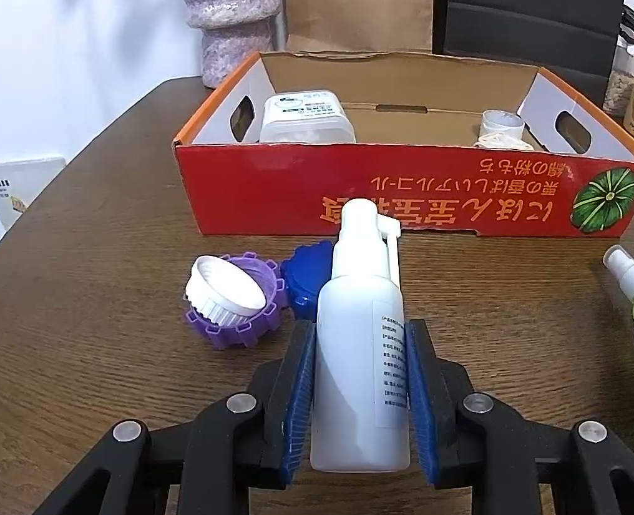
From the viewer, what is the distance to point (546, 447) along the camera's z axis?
6.1 centimetres

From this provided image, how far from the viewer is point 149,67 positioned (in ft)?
1.858

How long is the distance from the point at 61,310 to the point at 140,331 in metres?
0.069

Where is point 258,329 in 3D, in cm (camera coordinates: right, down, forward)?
(-2.9, 3.5, 18.3)

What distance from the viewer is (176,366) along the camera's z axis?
0.184m

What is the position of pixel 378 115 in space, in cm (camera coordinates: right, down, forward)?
(6.4, -15.2, 38.8)

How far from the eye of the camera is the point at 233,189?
0.226 meters

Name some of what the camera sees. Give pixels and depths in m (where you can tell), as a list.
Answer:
- red cardboard box [424, 203]: 0.223 m
- purple ring [251, 330]
- white spray bottle [362, 353]: 0.102 m
- white container [307, 119]: 0.247 m
- blue lid [306, 278]: 0.202 m
- small white jar [502, 125]

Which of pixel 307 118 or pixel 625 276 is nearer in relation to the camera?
pixel 625 276

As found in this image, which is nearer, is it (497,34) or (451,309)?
(451,309)

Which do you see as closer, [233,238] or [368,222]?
[368,222]

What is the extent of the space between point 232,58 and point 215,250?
0.326 meters

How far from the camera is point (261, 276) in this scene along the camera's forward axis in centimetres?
20.3

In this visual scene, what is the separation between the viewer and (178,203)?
0.288 m

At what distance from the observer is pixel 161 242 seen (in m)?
0.255

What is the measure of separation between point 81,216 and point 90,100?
1.615 feet

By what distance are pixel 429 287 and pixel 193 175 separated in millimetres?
154

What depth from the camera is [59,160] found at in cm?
71.6
